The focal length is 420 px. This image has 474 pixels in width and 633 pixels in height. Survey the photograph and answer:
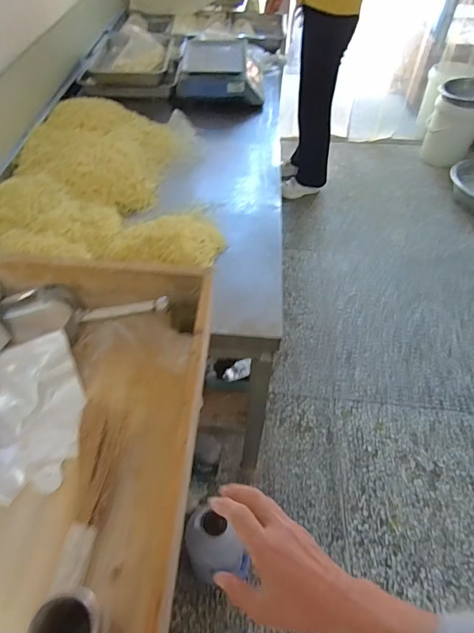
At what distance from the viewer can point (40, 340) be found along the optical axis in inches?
28.05

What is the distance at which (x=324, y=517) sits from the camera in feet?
4.49

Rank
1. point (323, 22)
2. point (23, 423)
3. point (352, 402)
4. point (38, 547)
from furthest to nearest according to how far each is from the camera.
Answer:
point (323, 22)
point (352, 402)
point (23, 423)
point (38, 547)

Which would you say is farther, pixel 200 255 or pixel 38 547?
pixel 200 255

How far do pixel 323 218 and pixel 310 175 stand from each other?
301mm

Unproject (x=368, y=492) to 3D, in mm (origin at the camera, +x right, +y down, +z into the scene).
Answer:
(455, 612, 1457)

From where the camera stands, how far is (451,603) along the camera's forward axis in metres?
1.25

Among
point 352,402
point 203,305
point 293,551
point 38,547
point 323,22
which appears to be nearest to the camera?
point 293,551

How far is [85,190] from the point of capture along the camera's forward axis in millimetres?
1127

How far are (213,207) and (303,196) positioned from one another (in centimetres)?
161.1

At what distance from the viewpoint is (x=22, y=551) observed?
1.829 feet

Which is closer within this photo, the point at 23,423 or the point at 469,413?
the point at 23,423

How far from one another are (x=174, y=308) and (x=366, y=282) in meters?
1.62

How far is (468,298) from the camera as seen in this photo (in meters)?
2.16

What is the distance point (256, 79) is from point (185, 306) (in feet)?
4.42

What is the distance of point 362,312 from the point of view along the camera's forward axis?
2.03m

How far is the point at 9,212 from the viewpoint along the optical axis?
1.07 m

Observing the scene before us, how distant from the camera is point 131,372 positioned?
0.76m

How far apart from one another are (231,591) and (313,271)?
76.80 inches

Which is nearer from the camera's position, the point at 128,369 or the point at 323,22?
the point at 128,369

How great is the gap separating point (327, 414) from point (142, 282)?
1092 mm

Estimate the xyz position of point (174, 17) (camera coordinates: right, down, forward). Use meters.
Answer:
(-0.353, -1.650, 2.349)

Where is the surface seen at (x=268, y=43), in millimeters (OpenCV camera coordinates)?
(149, -1352, 2127)
